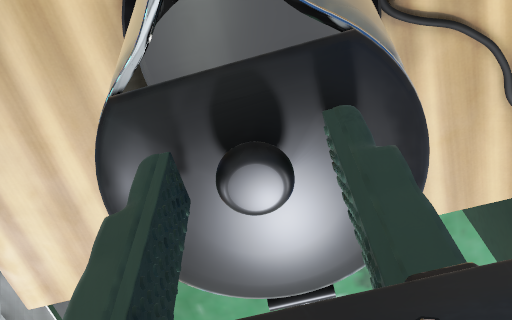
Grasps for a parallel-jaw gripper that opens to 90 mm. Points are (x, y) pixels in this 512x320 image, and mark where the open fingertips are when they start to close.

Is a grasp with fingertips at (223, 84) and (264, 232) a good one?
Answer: Yes

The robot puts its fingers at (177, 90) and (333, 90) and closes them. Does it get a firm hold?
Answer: No

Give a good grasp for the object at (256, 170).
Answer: [[184, 162], [328, 160]]

